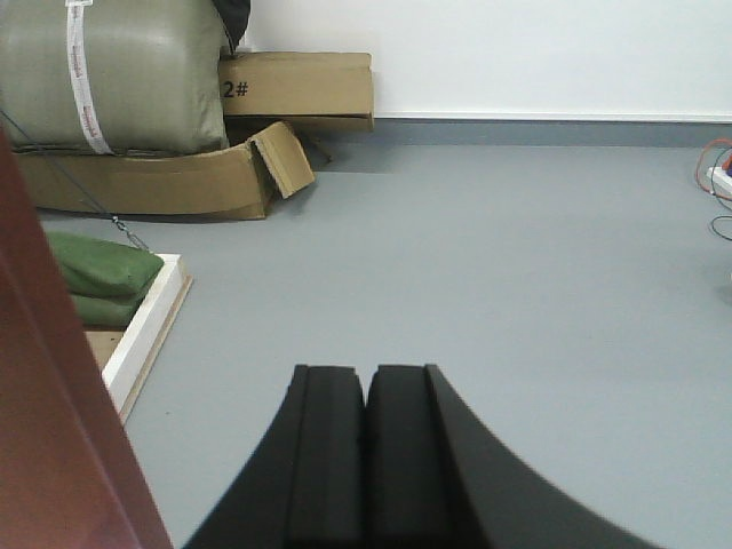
Question: Estimate the camera's range to point (388, 177).
[a] 323 centimeters
[b] 202 centimeters
Answer: b

Question: Pick the farther one: point (523, 475) or point (90, 265).
[a] point (90, 265)
[b] point (523, 475)
Answer: a

Question: From this vantage point, how far off is point (29, 318)?
[a] 20 centimeters
[b] 49 centimeters
[c] 13 centimeters
[d] 32 centimeters
Answer: d

Question: Could you estimate how far point (190, 148) is from the camera?
[a] 162 centimeters
[b] 315 centimeters
Answer: a

